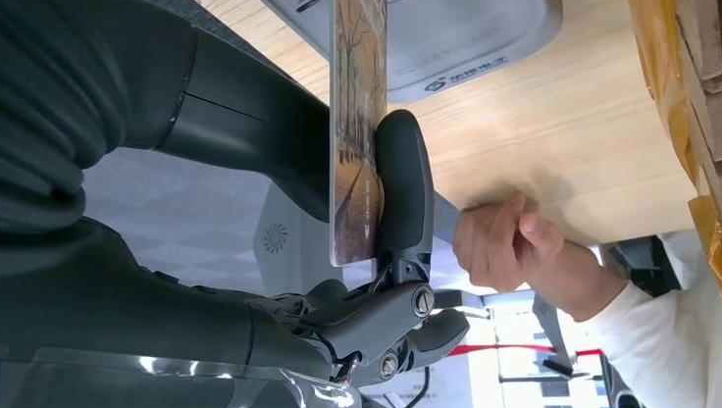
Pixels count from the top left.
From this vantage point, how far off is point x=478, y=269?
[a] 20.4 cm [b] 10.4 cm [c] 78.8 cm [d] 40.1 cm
[d] 40.1 cm
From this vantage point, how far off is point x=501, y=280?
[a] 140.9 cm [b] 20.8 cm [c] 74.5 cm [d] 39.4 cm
[d] 39.4 cm
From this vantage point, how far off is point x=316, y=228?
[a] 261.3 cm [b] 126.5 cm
[b] 126.5 cm
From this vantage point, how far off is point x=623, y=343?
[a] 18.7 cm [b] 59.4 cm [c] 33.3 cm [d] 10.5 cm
[b] 59.4 cm
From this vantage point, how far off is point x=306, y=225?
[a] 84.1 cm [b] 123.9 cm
[b] 123.9 cm
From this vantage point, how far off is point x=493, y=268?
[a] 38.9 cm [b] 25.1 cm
[a] 38.9 cm
